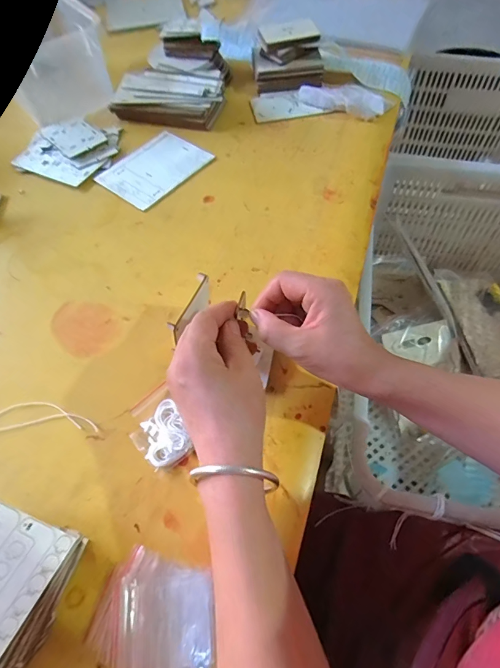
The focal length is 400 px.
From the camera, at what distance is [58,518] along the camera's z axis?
37.0cm

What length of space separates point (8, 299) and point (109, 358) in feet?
0.566

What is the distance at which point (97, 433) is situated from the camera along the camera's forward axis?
0.414 m

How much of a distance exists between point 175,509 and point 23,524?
0.126 m

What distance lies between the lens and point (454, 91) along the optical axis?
108.5 cm

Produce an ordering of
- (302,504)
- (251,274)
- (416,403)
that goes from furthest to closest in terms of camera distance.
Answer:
1. (251,274)
2. (302,504)
3. (416,403)

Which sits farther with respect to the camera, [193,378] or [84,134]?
[84,134]

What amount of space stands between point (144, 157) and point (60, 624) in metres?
0.614

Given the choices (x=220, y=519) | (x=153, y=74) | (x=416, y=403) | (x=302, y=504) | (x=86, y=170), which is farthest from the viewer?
(x=153, y=74)

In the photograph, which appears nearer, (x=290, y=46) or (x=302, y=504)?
(x=302, y=504)

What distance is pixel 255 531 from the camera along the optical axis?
0.281 m

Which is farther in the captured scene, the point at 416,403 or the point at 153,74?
the point at 153,74

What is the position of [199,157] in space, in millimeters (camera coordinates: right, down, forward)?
(-81, -283, 638)

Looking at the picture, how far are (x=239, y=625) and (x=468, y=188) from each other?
854 millimetres

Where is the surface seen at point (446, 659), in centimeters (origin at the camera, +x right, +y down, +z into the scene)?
(16.9, 27.9, 34.2)

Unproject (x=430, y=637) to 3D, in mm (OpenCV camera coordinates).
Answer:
(172, 288, 378)

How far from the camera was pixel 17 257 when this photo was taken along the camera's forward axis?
0.549 m

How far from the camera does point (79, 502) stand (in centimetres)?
37.9

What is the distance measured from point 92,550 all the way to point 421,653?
32.1cm

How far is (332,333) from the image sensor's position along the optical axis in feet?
1.056

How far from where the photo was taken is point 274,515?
14.09 inches

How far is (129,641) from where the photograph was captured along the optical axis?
319 millimetres
